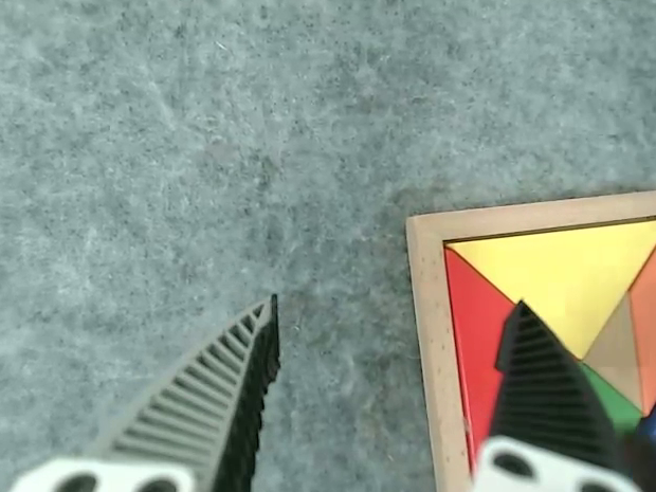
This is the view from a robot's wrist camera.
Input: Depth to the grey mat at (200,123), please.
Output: approximately 162 mm
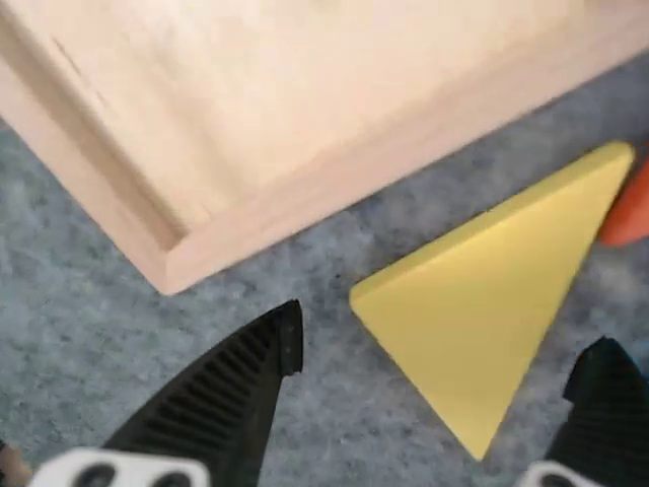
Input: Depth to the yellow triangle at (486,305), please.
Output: approximately 111 mm
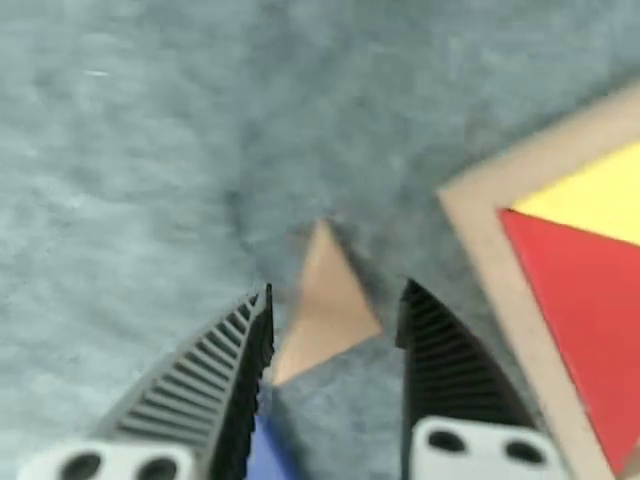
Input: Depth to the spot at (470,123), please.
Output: approximately 113 mm
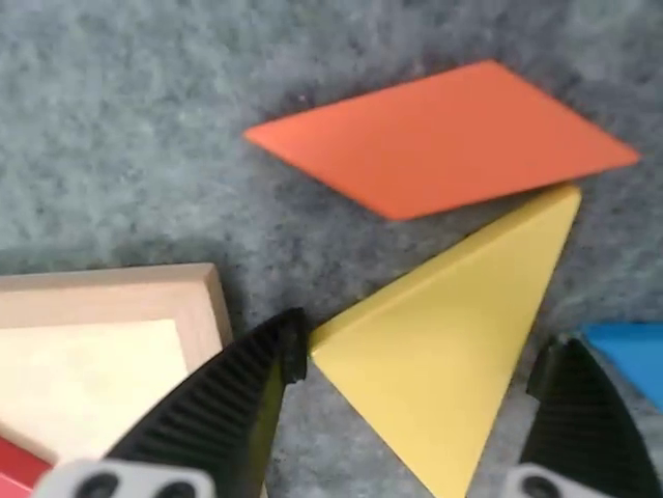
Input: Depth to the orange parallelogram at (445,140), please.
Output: approximately 90 mm
